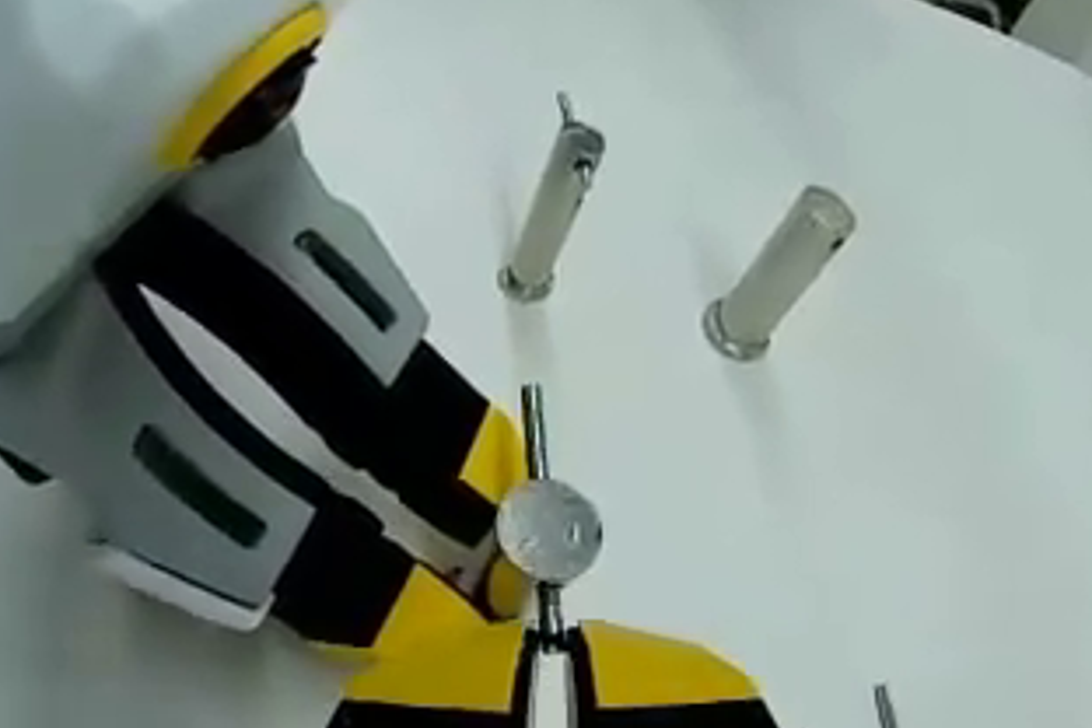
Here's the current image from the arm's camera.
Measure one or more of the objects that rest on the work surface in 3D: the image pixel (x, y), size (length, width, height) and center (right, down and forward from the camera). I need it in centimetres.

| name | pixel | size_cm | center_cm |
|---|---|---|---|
| silver metal cylinder | [579, 148] | [1.9, 1.1, 6.3] | [0.0, -4.3, 21.8] |

